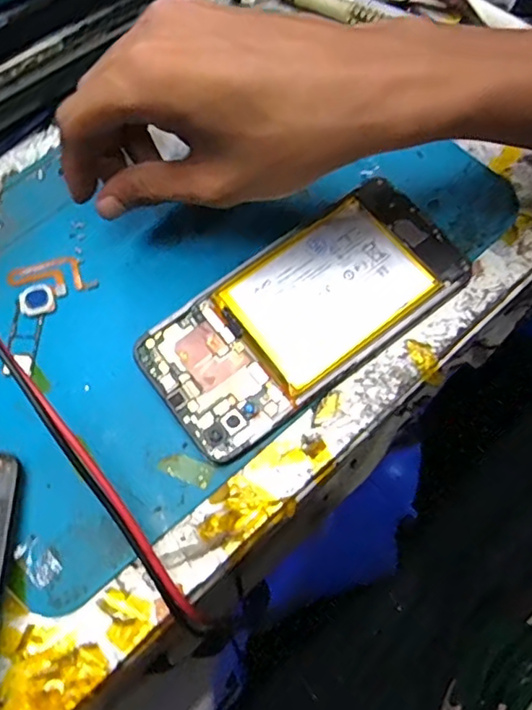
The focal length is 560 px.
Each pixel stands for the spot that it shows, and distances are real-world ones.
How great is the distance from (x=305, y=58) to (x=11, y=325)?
18.1 centimetres

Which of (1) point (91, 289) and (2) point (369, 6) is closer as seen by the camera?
(1) point (91, 289)

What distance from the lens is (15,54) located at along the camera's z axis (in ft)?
0.882

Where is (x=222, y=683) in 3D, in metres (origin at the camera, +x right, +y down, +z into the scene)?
(-0.030, 0.229, 0.388)

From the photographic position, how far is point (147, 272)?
0.280m

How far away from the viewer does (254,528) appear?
23.7 centimetres

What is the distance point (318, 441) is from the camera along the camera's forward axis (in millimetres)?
248

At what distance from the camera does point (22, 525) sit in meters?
0.239

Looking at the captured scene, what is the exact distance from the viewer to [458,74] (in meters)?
0.197

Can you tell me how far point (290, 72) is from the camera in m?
0.191

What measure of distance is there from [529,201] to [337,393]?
0.473 feet

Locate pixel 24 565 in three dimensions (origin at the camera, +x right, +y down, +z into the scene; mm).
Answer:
(-101, 89, 234)

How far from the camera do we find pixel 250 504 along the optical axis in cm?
24.1

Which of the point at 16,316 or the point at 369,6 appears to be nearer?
the point at 16,316

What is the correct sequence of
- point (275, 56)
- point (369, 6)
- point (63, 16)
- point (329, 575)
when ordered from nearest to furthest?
point (275, 56)
point (63, 16)
point (369, 6)
point (329, 575)

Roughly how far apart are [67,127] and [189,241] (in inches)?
3.36

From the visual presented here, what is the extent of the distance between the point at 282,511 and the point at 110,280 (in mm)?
140

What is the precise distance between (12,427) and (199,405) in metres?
0.085

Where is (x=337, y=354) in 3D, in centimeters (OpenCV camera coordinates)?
(3.3, 0.0, 25.2)

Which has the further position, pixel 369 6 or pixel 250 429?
pixel 369 6

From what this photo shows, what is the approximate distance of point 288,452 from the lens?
24.7 cm

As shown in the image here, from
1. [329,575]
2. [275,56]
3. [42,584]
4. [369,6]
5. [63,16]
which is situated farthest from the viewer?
[329,575]

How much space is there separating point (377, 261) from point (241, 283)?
0.066 m
